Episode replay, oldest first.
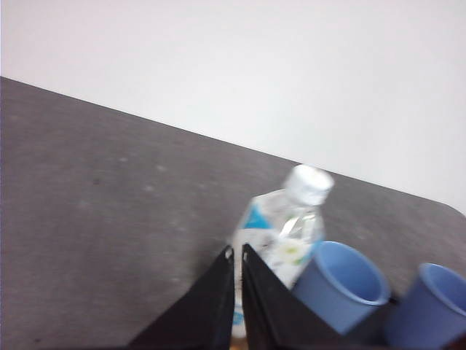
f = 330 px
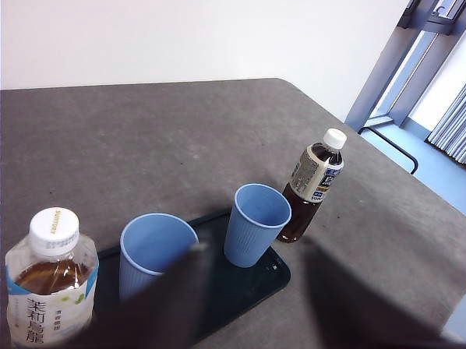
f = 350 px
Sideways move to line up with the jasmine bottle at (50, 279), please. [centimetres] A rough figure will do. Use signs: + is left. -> 15
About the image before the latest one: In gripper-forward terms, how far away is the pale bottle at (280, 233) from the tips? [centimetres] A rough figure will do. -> 11
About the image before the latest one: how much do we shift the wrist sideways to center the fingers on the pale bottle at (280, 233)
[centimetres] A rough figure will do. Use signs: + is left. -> -3
